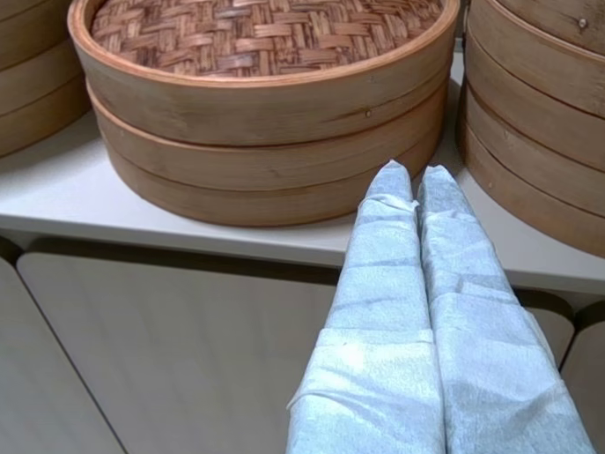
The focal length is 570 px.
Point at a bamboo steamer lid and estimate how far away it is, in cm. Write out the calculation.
Position in the image: (259, 38)
Opposite edges: (74, 39), (453, 39)
Apparent size = 453 - 74 = 379 px
Real size ≈ 23.7 cm
Depth = focal length * real size / apparent size = 570 * 23.7 / 379 = 35.6 cm
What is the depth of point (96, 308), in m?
0.457
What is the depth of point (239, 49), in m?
0.347
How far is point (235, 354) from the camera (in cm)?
47.3
